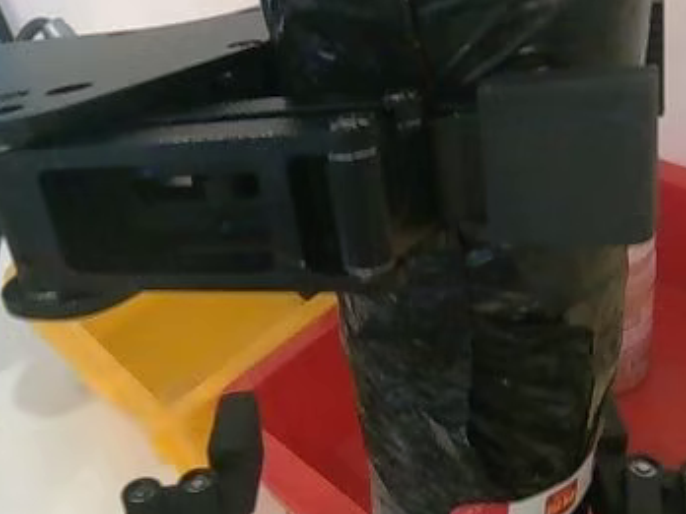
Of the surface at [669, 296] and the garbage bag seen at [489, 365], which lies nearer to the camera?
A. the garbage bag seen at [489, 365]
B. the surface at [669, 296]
A
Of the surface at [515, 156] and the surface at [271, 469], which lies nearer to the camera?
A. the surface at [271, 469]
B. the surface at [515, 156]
B
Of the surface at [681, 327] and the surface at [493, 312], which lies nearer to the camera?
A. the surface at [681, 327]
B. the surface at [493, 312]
B
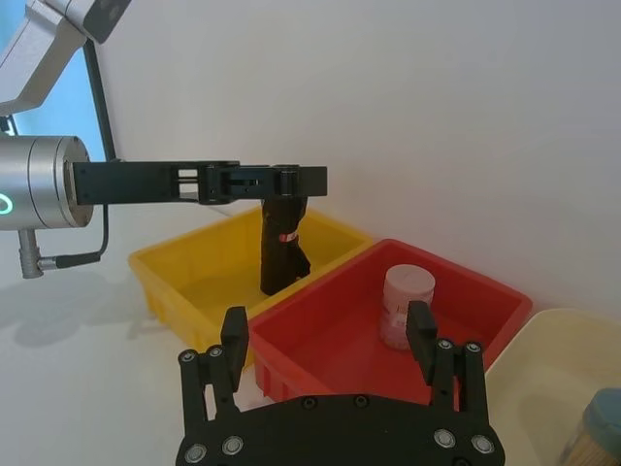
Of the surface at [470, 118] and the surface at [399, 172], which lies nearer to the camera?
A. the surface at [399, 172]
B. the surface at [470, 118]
B
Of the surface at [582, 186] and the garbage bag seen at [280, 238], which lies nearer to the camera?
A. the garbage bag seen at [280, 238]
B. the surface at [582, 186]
B
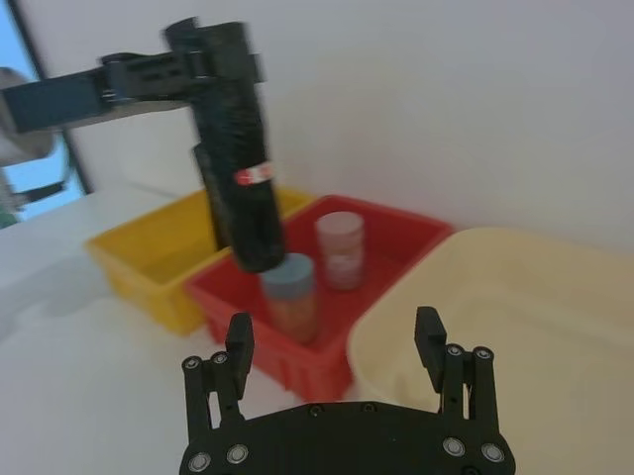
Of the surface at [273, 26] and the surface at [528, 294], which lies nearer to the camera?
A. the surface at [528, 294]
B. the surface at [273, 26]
A
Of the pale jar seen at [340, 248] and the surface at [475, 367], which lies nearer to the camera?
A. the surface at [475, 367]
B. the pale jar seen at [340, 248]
A
